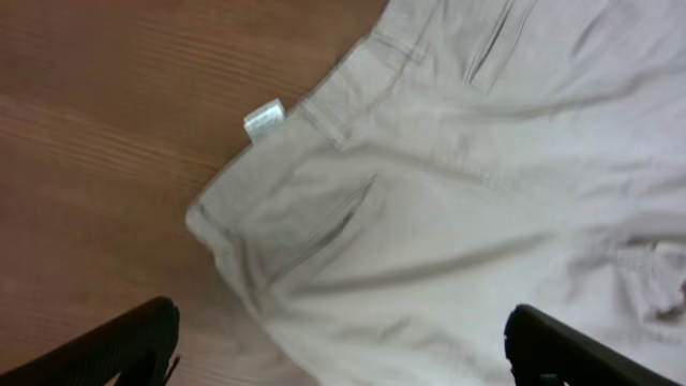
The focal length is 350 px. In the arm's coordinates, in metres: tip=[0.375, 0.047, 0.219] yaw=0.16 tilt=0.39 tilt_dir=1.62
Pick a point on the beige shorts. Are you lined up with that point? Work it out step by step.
Beige shorts: pixel (446, 194)
Spot straight below the gripper: (332, 213)
Error right in the image ~ 0.106 m
Error up in the image ~ 0.018 m
Image right, in the arm's axes = (cos(yaw), sin(yaw)) = (cos(0.16), sin(0.16)) = (0.987, 0.159)
Image up, in the arm's axes = (-sin(yaw), cos(yaw)) = (-0.159, 0.987)
Move = error right * image right + error up * image up = 0.106 * (0.987, 0.159) + 0.018 * (-0.159, 0.987) = (0.102, 0.035) m
Target = tip + move = (0.375, 0.047) + (0.102, 0.035) = (0.477, 0.082) m
Distance to move = sqrt(0.102**2 + 0.035**2) = 0.108 m
Lined up (within 0.02 m)? 0.108 >= 0.02, so no
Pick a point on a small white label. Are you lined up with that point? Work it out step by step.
Small white label: pixel (263, 119)
Spot straight below the gripper: (332, 213)
Error right in the image ~ -0.062 m
Error up in the image ~ 0.085 m
Image right, in the arm's axes = (cos(yaw), sin(yaw)) = (cos(0.16), sin(0.16)) = (0.987, 0.159)
Image up, in the arm's axes = (-sin(yaw), cos(yaw)) = (-0.159, 0.987)
Move = error right * image right + error up * image up = -0.062 * (0.987, 0.159) + 0.085 * (-0.159, 0.987) = (-0.075, 0.074) m
Target = tip + move = (0.375, 0.047) + (-0.075, 0.074) = (0.300, 0.121) m
Distance to move = sqrt((-0.075)**2 + 0.074**2) = 0.105 m
Lined up (within 0.02 m)? 0.105 >= 0.02, so no
